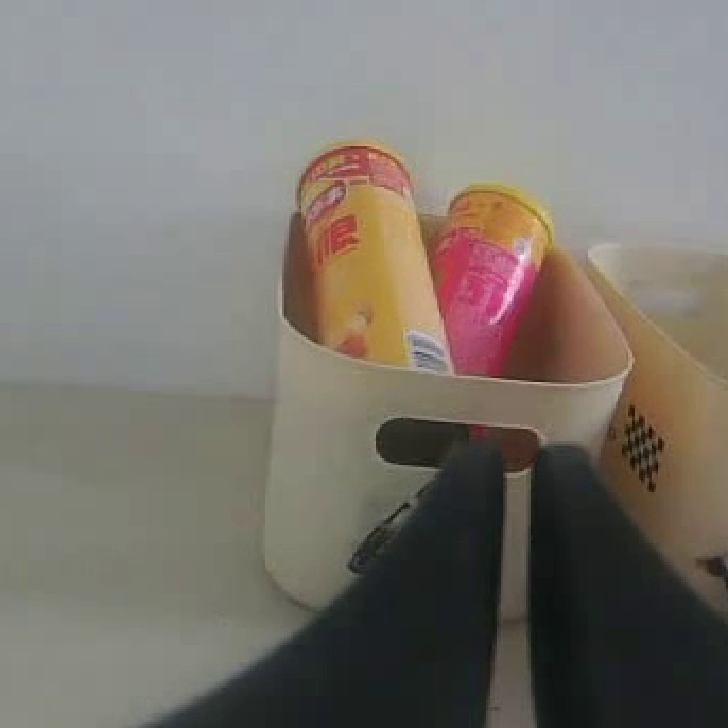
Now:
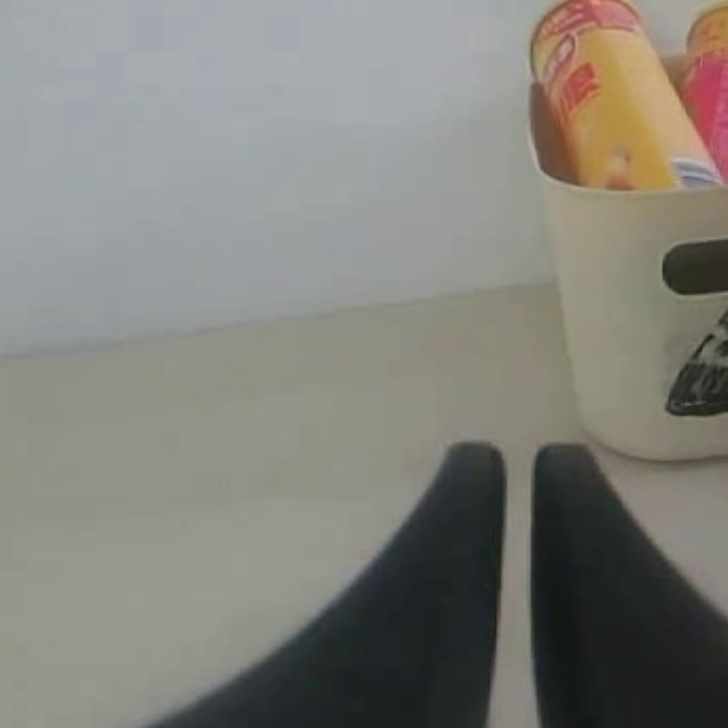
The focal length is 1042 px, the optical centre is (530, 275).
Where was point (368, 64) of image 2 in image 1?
[130, 153]
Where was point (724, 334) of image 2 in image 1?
[418, 505]
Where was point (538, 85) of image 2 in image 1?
[299, 217]
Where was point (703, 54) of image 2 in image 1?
[460, 227]
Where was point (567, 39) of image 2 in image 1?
[339, 185]
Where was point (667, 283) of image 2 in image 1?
[377, 449]
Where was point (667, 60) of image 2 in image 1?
[426, 222]
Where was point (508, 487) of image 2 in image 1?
on the gripper
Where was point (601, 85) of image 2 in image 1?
[360, 241]
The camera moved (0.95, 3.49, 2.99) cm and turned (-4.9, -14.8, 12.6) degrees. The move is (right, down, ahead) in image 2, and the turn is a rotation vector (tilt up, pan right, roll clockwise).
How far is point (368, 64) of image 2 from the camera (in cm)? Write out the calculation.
In image 1: (130, 153)
Lens distortion: small
Without the rotation = (130, 153) rotated by (4.9, 14.8, -12.6) degrees = (387, 130)
Disparity in y = 130 - 64 = 66 px
Pixels from centre = 130 - 275 = -145 px
Depth = (focal length · move down - pixels from centre · move ahead) / disparity = (1042 · 3.49 - (-145) · 2.99) / 66 = (3636.58 - (-433.55)) / 66 = 4070.13 / 66 = 61.7 cm
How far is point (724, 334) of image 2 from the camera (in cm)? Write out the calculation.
In image 1: (418, 505)
Lens distortion: small
Without the rotation = (418, 505) rotated by (4.9, 14.8, -12.6) degrees = (730, 404)
Disparity in y = 404 - 334 = 70 px
Pixels from centre = 404 - 275 = 129 px
Depth = (focal length · move down - pixels from centre · move ahead) / disparity = (1042 · 3.49 - 129 · 2.99) / 70 = (3636.58 - 385.71) / 70 = 3250.87 / 70 = 46.4 cm
